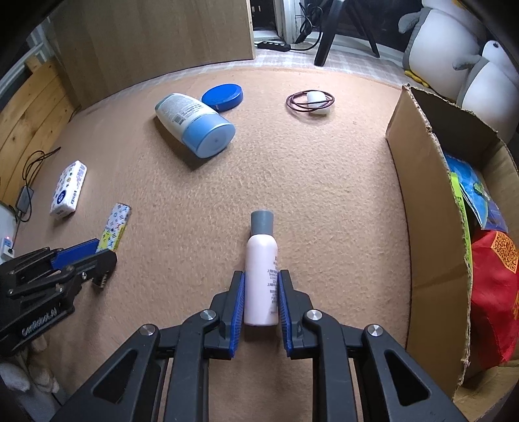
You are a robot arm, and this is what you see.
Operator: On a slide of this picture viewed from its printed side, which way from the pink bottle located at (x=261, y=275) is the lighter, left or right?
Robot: Left.
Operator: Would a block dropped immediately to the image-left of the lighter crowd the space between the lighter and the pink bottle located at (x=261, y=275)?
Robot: No.
